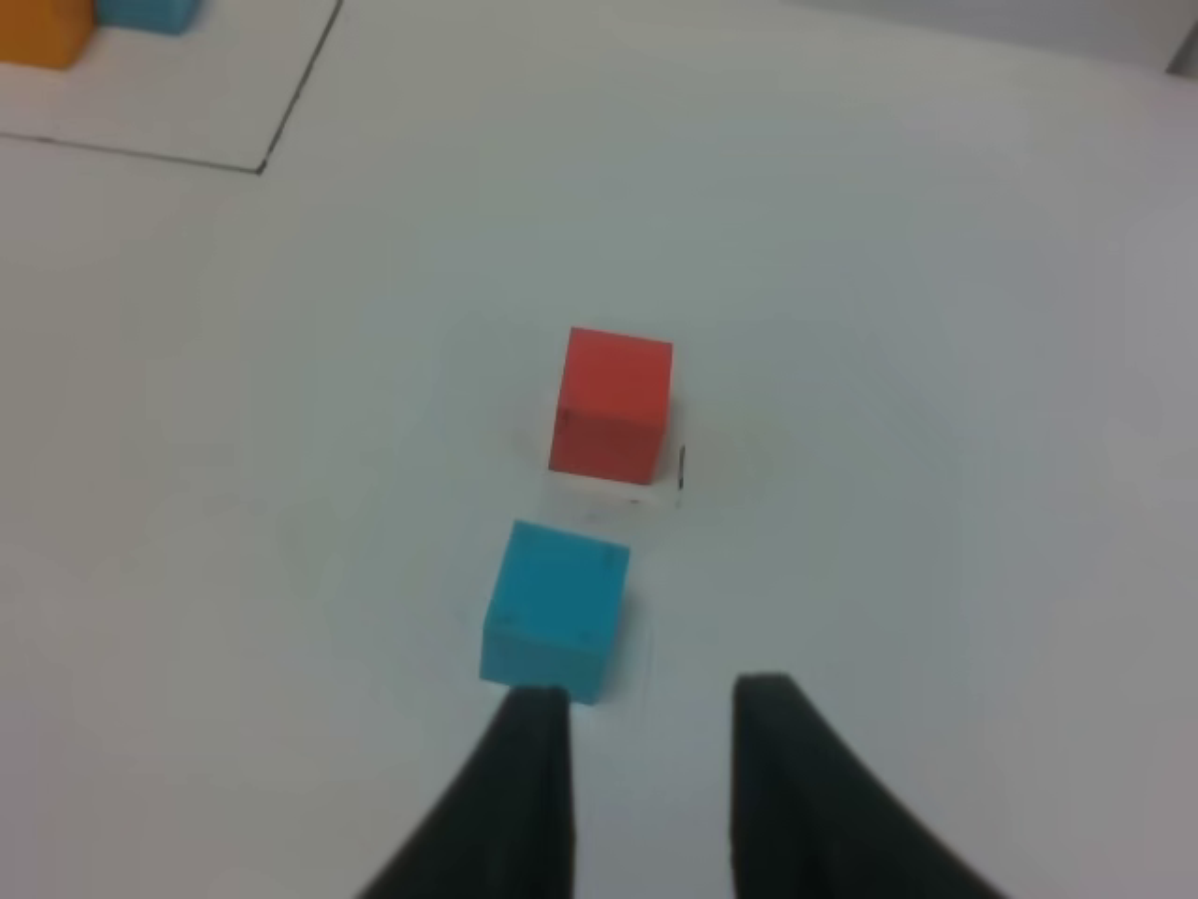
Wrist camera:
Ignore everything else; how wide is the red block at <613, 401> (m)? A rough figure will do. 0.04
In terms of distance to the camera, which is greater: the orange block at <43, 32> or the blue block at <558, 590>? orange block
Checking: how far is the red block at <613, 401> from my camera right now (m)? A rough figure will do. 0.41
